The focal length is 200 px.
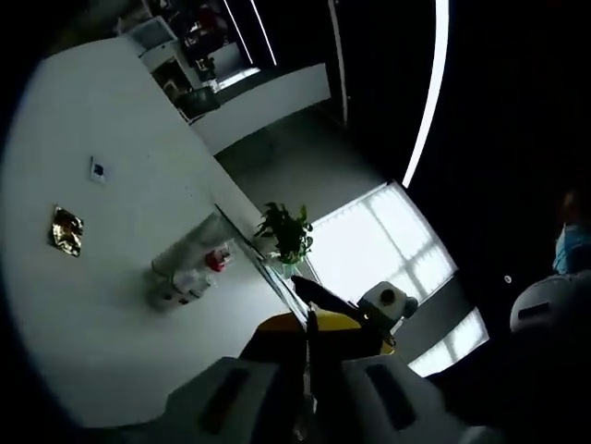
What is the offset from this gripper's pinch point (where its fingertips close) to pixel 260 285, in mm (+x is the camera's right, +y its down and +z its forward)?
(-167, 229, 701)

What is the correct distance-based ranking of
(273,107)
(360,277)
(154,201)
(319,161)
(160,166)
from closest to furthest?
(154,201) < (160,166) < (360,277) < (273,107) < (319,161)

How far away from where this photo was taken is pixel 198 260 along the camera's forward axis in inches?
10.85

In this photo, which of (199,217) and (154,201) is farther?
(199,217)

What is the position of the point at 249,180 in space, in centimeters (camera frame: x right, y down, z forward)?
(-85.2, -71.6, 325.4)

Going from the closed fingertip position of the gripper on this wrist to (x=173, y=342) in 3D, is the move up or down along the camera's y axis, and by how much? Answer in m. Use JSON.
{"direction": "down", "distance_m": 0.150}

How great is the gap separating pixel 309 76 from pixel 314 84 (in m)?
0.180

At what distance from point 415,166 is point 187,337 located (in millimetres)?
2523

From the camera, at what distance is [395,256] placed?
2.403 m

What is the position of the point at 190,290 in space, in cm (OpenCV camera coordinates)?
(-16.6, 10.5, 25.3)

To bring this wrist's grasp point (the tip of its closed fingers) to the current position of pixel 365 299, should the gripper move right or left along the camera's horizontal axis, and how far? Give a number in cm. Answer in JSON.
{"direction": "right", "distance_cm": 10.4}

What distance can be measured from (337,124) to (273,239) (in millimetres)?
3257

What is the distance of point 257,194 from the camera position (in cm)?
311.3

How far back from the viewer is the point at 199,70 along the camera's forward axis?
2.585 metres

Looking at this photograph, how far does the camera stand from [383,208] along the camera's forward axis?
2.716 m

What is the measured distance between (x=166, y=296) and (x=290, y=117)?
426.6 centimetres

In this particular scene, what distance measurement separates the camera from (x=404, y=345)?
72.59 inches

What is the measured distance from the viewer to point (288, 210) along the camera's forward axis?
9.544ft

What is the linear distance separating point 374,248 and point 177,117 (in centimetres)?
257.9

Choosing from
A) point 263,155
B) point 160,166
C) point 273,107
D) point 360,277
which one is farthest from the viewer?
point 263,155

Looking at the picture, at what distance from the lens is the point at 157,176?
1.403ft

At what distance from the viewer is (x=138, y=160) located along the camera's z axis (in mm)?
355

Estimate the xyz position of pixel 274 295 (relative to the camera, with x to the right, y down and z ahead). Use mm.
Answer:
(-123, 370, 936)

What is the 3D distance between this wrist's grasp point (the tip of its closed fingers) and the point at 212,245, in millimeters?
199

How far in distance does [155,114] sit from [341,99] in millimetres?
3343

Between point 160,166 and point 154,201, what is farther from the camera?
point 160,166

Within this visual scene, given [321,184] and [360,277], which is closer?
[360,277]
